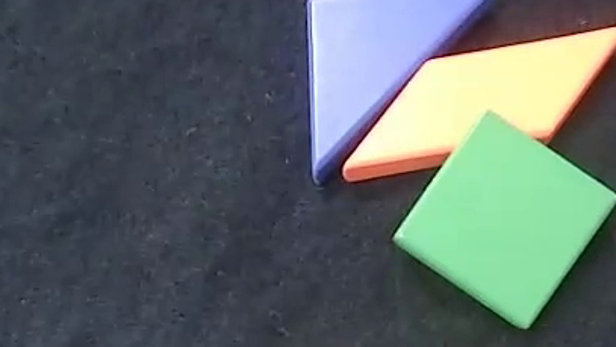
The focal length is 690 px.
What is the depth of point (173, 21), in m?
0.180
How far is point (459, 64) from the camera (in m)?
0.161
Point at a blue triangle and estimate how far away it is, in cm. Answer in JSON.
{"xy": [371, 40], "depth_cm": 16.3}
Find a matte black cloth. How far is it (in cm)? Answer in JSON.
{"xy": [96, 237], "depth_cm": 16.8}
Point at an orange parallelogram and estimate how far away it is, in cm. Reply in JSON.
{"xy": [533, 82], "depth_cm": 15.9}
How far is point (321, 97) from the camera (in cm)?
16.2
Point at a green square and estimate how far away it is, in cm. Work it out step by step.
Location: (509, 214)
Edges: (458, 286), (551, 151)
Span in pixels = sqrt((551 - 458)^2 + (286 - 151)^2) = 164 px
Real span: about 3.5 cm
Distance = focal length * real span / span in pixels = 690 * 3.5 / 164 = 14.7 cm
